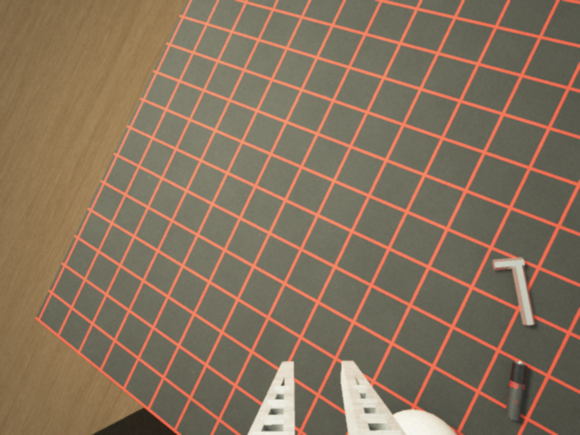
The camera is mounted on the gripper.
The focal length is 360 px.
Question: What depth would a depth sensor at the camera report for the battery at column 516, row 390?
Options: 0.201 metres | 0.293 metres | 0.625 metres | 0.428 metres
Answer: 0.293 metres

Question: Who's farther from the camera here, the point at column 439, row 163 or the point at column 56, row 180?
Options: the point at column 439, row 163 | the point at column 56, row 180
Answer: the point at column 56, row 180

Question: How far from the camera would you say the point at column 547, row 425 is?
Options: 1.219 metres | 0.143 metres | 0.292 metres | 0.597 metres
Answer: 0.292 metres

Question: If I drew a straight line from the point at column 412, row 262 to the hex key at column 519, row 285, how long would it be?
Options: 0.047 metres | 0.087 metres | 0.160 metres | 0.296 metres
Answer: 0.087 metres

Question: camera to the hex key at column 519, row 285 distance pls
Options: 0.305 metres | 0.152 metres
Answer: 0.305 metres

